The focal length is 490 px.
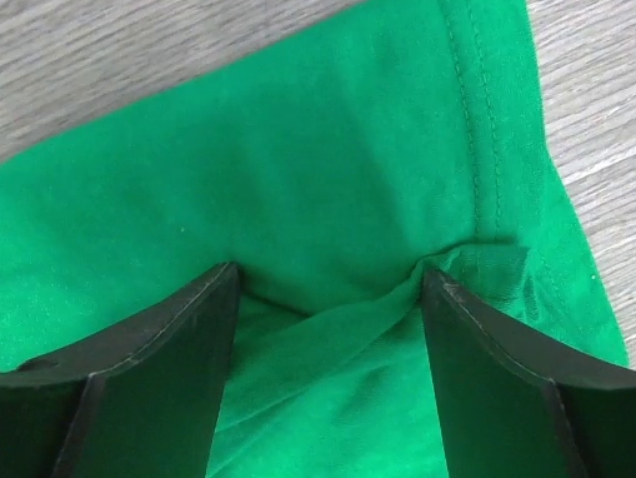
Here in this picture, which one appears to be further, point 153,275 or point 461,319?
point 153,275

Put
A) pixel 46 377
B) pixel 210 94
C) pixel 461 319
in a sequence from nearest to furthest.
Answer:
pixel 46 377
pixel 461 319
pixel 210 94

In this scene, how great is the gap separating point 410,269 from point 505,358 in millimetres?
76

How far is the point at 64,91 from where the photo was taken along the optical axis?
0.446 feet

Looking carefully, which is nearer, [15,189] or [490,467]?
[490,467]

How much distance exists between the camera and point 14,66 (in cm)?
13.3

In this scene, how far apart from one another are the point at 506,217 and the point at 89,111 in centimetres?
12.7

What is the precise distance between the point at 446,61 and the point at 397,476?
0.15m

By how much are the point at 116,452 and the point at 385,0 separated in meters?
0.12

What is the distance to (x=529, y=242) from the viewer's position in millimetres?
155

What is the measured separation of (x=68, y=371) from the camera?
0.07 meters

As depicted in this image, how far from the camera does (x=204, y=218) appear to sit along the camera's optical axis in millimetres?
147

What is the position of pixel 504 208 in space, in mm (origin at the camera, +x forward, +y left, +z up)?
(150, -58, 10)

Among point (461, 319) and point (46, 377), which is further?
point (461, 319)

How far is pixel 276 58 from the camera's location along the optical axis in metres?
0.14

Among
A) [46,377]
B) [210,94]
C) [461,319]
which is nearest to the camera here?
[46,377]

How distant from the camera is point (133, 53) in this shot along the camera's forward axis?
0.13 metres

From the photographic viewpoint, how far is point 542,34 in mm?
140

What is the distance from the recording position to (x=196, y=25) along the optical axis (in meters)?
0.13

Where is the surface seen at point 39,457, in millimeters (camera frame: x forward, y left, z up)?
(59, 32, -25)

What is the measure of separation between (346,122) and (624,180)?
0.09 meters

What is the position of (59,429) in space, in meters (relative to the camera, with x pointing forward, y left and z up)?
(0.058, 0.030, -0.022)

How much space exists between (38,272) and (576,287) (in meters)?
0.17
